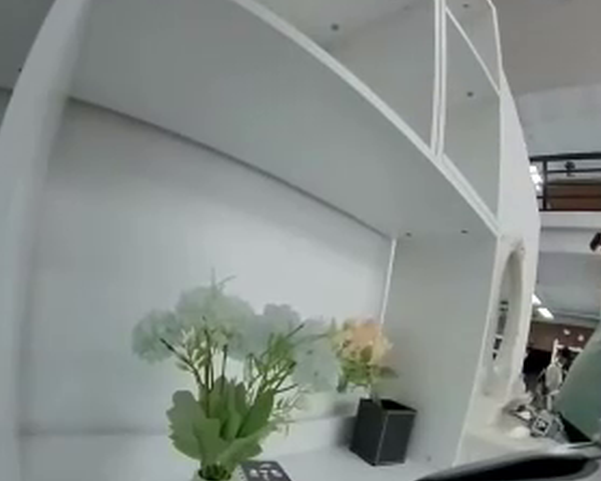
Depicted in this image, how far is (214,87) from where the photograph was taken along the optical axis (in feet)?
1.170

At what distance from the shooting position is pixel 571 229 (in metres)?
3.455

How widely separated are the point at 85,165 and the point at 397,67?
46.9 cm

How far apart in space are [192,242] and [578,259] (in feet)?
15.675

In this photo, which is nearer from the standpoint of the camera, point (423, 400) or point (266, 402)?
point (266, 402)

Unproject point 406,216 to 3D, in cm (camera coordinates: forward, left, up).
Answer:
(64.2, -20.4, 5.1)

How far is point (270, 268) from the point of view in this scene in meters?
0.554

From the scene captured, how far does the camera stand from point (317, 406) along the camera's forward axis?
59.4 cm

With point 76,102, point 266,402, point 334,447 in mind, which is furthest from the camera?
point 334,447

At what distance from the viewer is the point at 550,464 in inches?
4.46

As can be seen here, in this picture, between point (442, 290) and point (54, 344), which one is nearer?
point (54, 344)

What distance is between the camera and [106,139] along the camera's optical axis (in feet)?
1.312

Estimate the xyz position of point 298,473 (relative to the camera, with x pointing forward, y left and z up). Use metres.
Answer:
(0.440, 0.001, -0.377)

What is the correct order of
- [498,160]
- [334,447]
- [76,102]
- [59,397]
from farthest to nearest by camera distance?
[498,160] > [334,447] > [76,102] > [59,397]

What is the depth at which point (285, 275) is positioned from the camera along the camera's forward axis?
57.5 cm

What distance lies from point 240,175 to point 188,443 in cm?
41.3

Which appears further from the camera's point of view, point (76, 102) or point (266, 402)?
point (76, 102)

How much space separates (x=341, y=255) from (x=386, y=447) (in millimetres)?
399

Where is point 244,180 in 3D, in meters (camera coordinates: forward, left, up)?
(0.535, 0.088, 0.098)

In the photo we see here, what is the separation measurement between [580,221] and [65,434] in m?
4.754

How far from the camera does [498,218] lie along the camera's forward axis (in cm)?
61.9

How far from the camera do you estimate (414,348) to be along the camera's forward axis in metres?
0.664

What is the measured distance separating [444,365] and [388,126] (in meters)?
0.481
